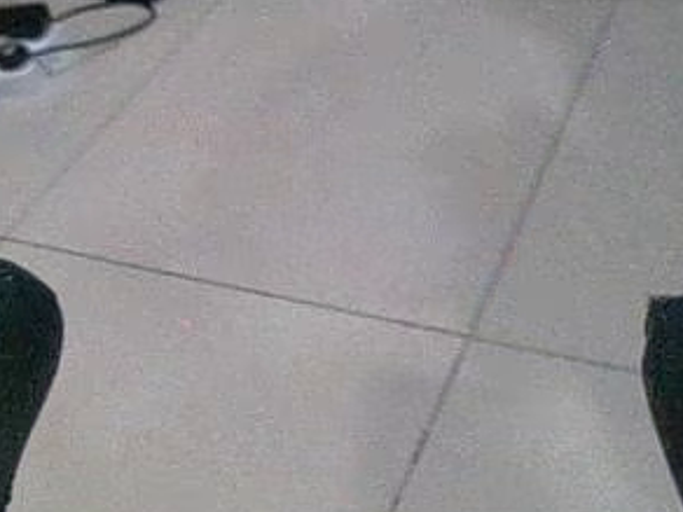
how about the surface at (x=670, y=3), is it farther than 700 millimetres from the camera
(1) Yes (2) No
1
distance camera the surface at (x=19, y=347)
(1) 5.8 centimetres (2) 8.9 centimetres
2
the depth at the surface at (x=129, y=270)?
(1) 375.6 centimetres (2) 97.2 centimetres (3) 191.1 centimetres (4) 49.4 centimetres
2
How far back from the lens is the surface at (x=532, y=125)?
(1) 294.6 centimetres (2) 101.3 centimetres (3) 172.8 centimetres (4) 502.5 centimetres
2
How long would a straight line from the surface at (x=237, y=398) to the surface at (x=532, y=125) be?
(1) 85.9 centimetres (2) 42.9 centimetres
2
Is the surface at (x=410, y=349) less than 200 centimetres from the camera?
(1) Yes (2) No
1
